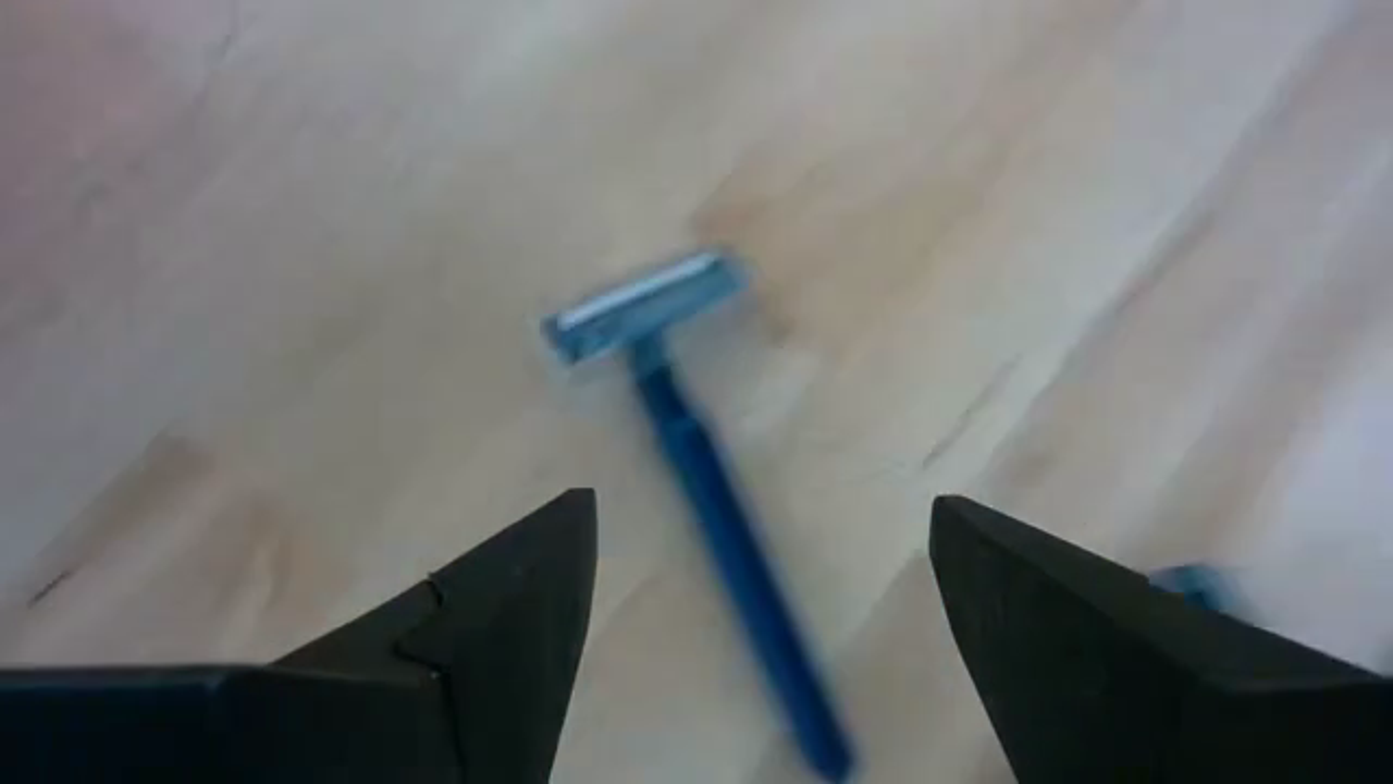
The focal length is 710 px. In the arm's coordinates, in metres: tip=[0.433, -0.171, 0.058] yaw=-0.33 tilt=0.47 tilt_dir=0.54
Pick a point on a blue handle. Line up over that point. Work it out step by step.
Blue handle: pixel (688, 445)
Where the gripper would land: (705, 497)
Error right in the image ≈ -0.004 m
Error up in the image ≈ 0.010 m
Image right, in the arm's axes = (cos(yaw), sin(yaw)) = (cos(-0.33), sin(-0.33)) = (0.946, -0.324)
Image up, in the arm's axes = (-sin(yaw), cos(yaw)) = (0.324, 0.946)
Move = error right × image right + error up × image up = -0.004 × (0.946, -0.324) + 0.010 × (0.324, 0.946) = (-0.001, 0.011) m
Target = tip + move = (0.433, -0.171) + (-0.001, 0.011) = (0.432, -0.160) m
Distance to move = √((-0.001)² + 0.011²) = 0.011 m
Lined up before moving (within 0.02 m)? 0.011 < 0.02, so yes
